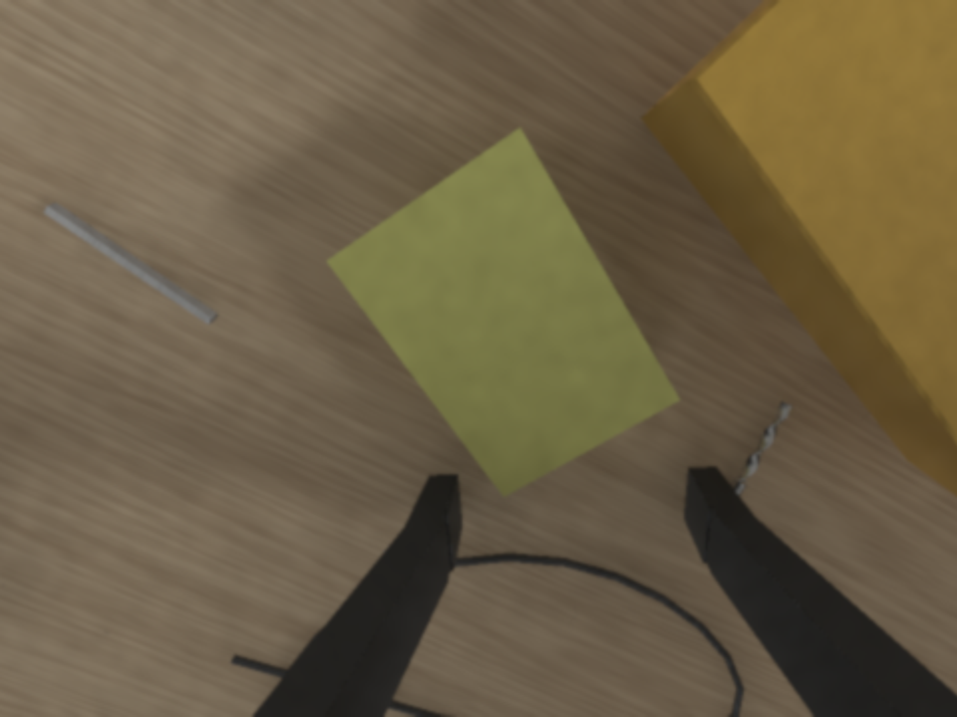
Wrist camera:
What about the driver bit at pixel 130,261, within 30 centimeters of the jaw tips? yes
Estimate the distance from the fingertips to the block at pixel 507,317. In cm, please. 7.4
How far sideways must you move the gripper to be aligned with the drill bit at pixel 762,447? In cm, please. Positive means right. 5.9
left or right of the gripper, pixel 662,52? right
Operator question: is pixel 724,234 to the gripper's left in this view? no
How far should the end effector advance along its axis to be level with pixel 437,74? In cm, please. 0.8
